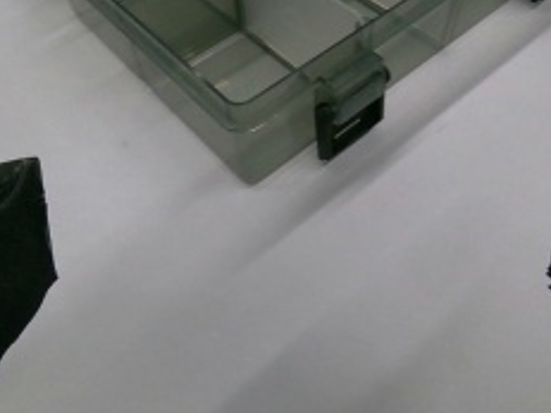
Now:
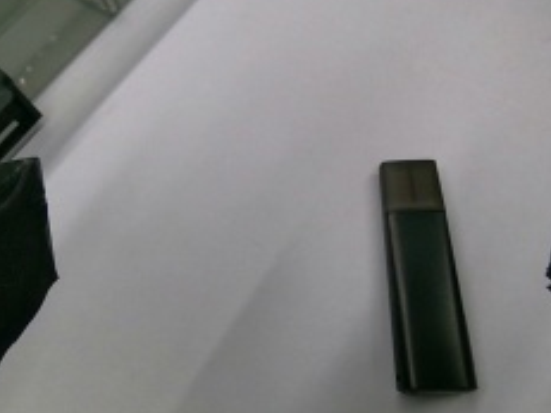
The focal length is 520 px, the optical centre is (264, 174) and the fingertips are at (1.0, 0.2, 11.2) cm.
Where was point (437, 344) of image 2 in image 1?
out of view
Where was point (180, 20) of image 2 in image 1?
[504, 65]
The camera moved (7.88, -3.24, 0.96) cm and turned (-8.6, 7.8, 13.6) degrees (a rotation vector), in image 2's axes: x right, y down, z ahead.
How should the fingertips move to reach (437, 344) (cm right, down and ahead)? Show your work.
Match in image 1: out of view, so can't triangulate
Depth ≈ 12.5 cm
Right of the camera = (x - centre x) * depth / focal length = (437 - 264) * 12.5 / 520 = 4.2 cm
Down from the camera = (y - centre y) * depth / focal length = (344 - 174) * 12.5 / 520 = 4.1 cm
From the fingertips = (right, down, depth) - fingertips = (4.2, 4.1, 12.5) - (1.0, 0.2, 11.2) = (3.2, 3.9, 1.3) cm
Between the fingers? no
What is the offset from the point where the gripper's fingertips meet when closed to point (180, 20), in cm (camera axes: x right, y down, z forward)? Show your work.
Match in image 1: (504, 65)
Lens distortion: small
With the camera's turn undone = (504, 65) rotated by (8.6, -7.8, -13.6) degrees = (392, -58)
Disparity in x = 392 - 180 = 212 px
Pixels from centre = 392 - 264 = 128 px
Depth = (focal length * move right - pixels from centre * move ahead) / disparity = (520 * 7.88 - 128 * 0.96) / 212 = (4097.6 - 122.88) / 212 = 3974.72 / 212 = 18.7 cm
Right of the camera = (x - centre x) * depth / focal length = (180 - 264) * 18.7 / 520 = -3.0 cm
Down from the camera = (y - centre y) * depth / focal length = (20 - 174) * 18.7 / 520 = -5.5 cm
From the fingertips = (right, down, depth) - fingertips = (-3.0, -5.5, 18.7) - (1.0, 0.2, 11.2) = (-4.0, -5.7, 7.5) cm
Between the fingers? no
